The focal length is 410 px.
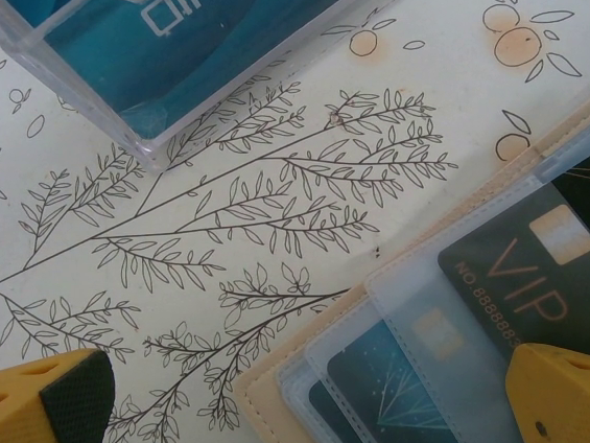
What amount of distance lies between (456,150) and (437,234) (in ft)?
0.088

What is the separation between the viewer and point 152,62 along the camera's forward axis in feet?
0.345

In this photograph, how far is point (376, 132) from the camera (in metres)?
0.117

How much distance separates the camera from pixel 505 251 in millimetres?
95

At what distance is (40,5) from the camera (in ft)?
0.302

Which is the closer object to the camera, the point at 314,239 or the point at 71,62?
the point at 71,62

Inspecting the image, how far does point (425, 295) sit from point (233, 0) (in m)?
0.088

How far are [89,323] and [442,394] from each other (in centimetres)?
10.1

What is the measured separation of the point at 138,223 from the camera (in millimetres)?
125

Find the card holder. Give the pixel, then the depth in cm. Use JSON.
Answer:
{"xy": [388, 372], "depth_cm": 10.2}

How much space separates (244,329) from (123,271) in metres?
0.041

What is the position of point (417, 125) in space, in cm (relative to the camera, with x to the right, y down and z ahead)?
(3.5, -2.7, 11.5)

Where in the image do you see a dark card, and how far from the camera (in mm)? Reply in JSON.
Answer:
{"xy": [514, 278], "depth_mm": 94}

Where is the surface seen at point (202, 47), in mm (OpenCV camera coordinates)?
(-25, -46, 108)

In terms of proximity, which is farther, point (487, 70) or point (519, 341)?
point (487, 70)

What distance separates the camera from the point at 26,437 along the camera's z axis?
2.71 inches

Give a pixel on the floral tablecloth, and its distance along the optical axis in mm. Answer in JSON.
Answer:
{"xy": [285, 194], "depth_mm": 119}

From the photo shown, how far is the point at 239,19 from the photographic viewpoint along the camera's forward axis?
0.107m

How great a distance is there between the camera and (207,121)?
12.5cm

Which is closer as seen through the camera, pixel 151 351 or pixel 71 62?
pixel 71 62
